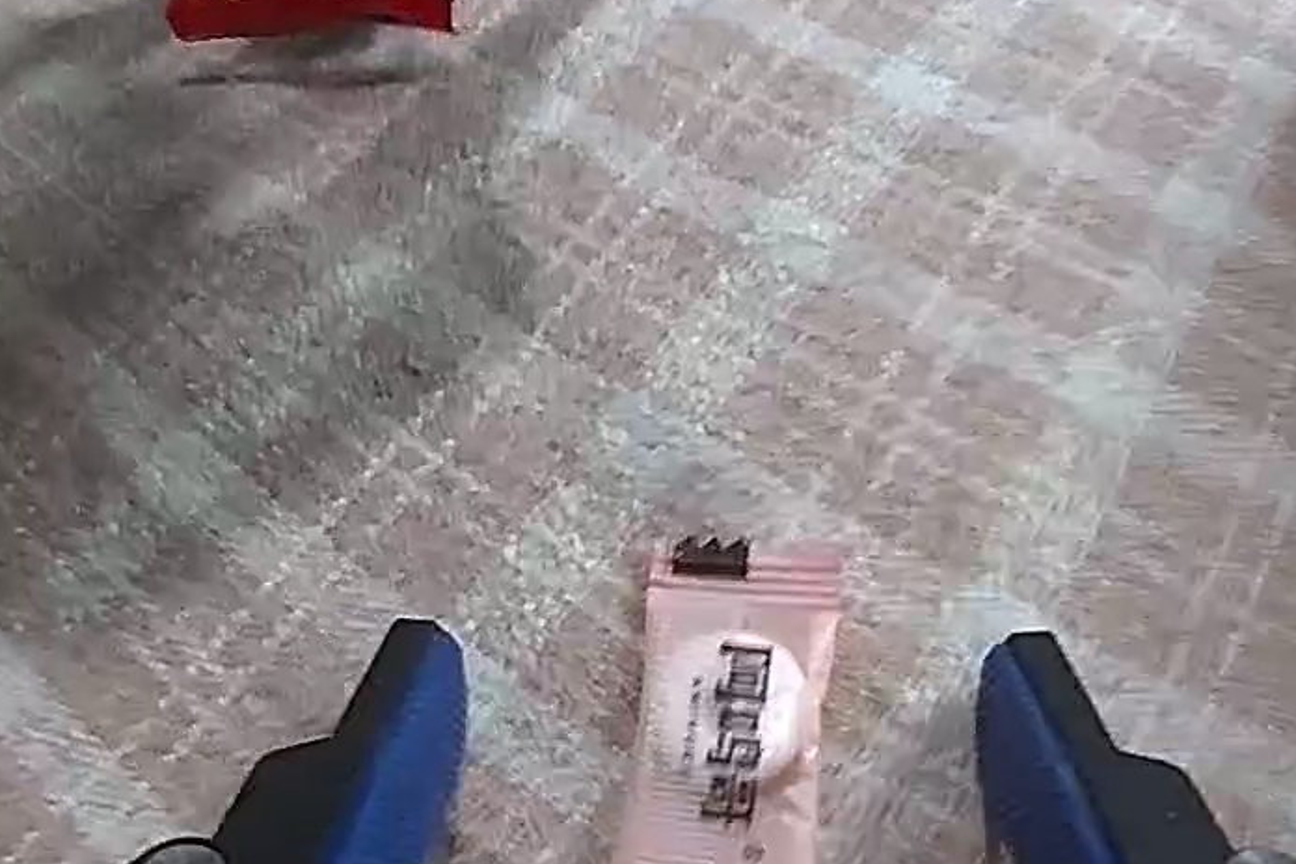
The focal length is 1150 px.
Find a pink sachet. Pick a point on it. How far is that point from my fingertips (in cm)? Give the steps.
Where the fingertips would meet: pixel (718, 676), depth ≈ 12.9 cm
Pink sachet: pixel (738, 626), depth ≈ 12.4 cm
Forward = object depth − fingertip depth = 12.4 − 12.9 = -0.5 cm
Right of the fingertips ≈ 0.2 cm
Down from the fingertips ≈ -0.7 cm
Straight-line distance = √(forward² + right² + down²) = √((-0.5)² + 0.2² + (-0.7)²) = 0.9 cm
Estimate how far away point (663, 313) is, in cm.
15.3
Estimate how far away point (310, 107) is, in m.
0.179
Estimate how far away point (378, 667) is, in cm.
10.7
